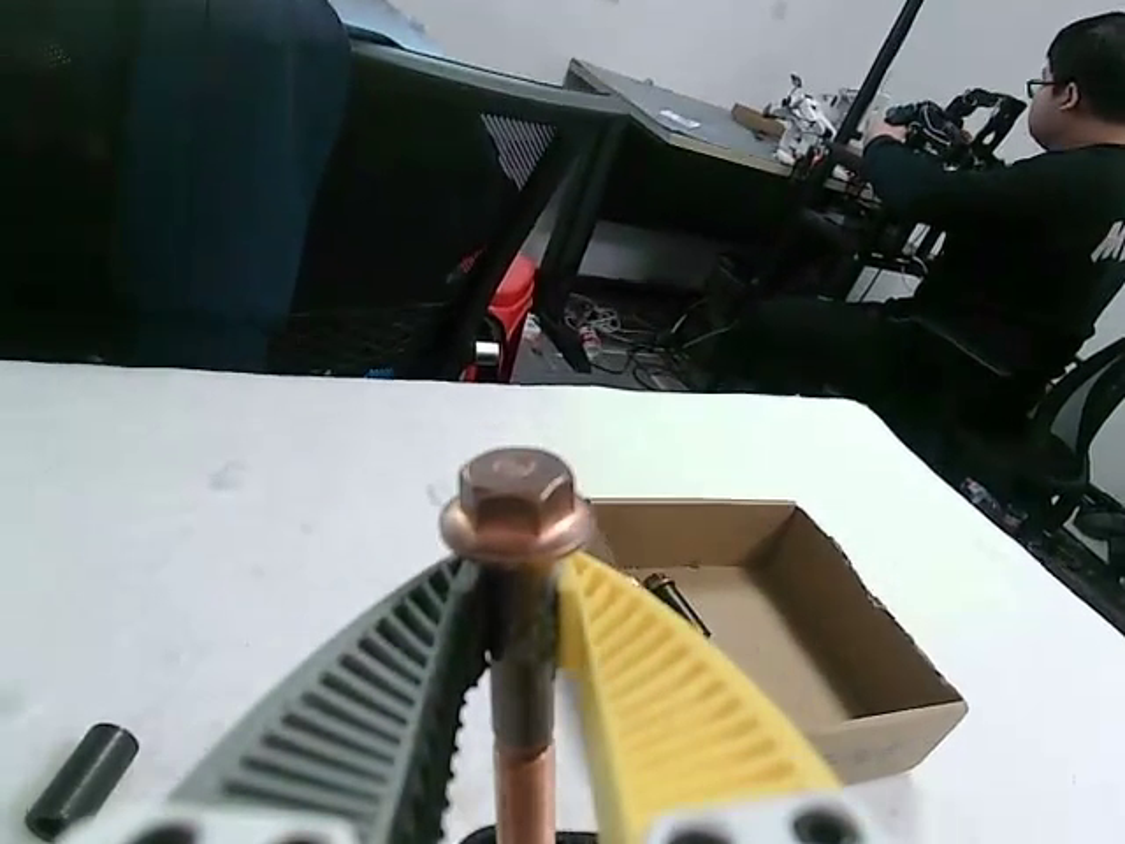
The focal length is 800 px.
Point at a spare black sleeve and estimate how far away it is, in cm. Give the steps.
Position in the image: (79, 778)
Endpoints: (62, 768), (104, 800)
Span in pixels = sqrt((104 - 62)^2 + (800 - 768)^2) = 53 px
Real span: about 1.6 cm
Distance = focal length * real span / span in pixels = 800 * 1.6 / 53 = 24.2 cm
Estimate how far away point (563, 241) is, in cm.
155.3
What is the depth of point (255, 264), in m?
0.442
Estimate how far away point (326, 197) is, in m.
0.491
